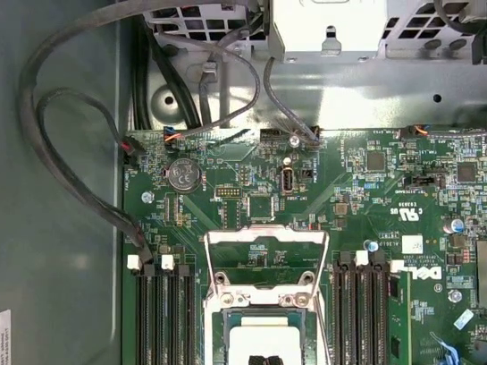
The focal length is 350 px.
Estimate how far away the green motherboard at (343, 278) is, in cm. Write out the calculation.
Physical size ≈ 22.6 cm
Endpoints: (122, 278), (480, 278)
Apparent size = 480 - 122 = 358 px
Distance = focal length × physical size / apparent size = 350 × 22.6 / 358 = 22.1 cm
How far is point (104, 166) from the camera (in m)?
0.206
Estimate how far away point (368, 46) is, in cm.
14.7
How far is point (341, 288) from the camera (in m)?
0.218
